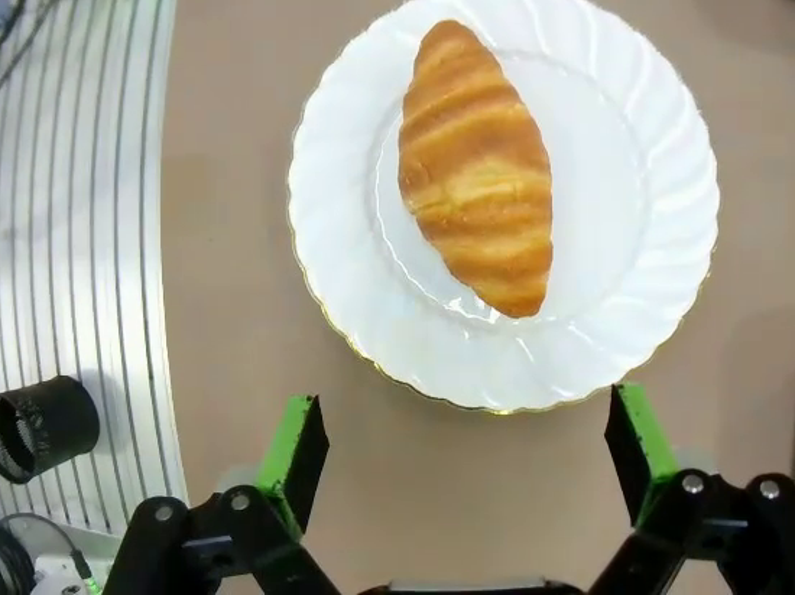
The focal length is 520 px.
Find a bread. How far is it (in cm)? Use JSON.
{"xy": [476, 185], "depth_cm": 22.1}
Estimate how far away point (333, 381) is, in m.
0.266
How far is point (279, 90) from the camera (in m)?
0.270
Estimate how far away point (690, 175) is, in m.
0.253
